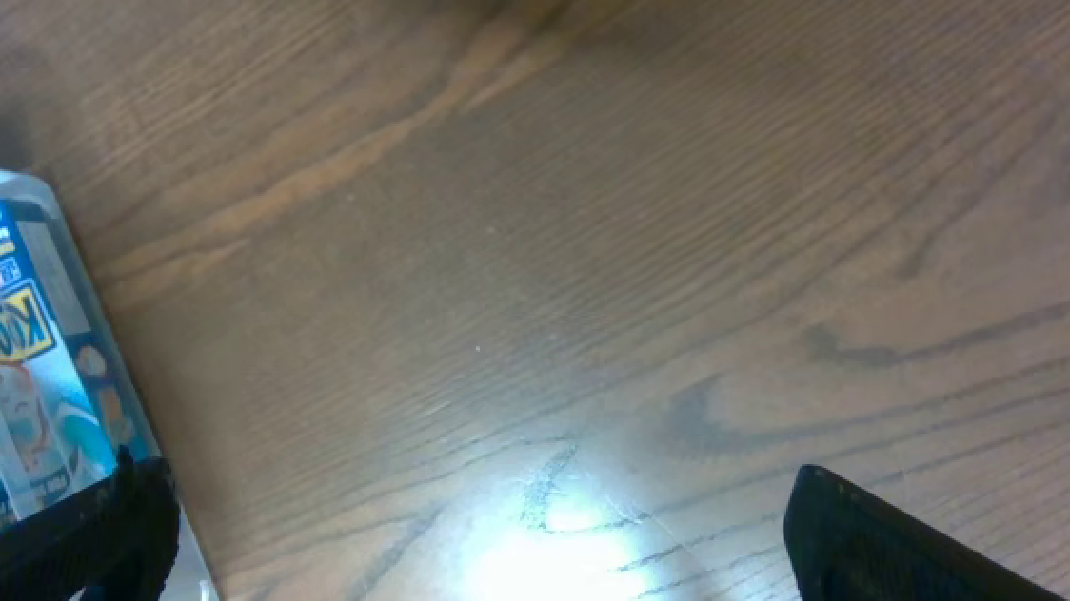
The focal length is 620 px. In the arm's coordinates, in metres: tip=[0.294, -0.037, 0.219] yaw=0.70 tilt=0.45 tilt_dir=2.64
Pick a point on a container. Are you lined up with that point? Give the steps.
Container: pixel (10, 409)
Spot straight below the gripper: (557, 351)
Error right in the picture ~ -0.300 m
Error up in the picture ~ -0.038 m
Picture right, in the arm's axes = (cos(yaw), sin(yaw)) = (cos(0.70), sin(0.70)) = (0.765, 0.644)
Picture up, in the arm's axes = (-sin(yaw), cos(yaw)) = (-0.644, 0.765)
Move = error right * picture right + error up * picture up = -0.300 * (0.765, 0.644) + (-0.038) * (-0.644, 0.765) = (-0.205, -0.222) m
New position = tip + move = (0.294, -0.037) + (-0.205, -0.222) = (0.089, -0.259) m
Length of the move = sqrt((-0.205)**2 + (-0.222)**2) = 0.302 m
Lined up (within 0.02 m)? 0.302 >= 0.02, so no
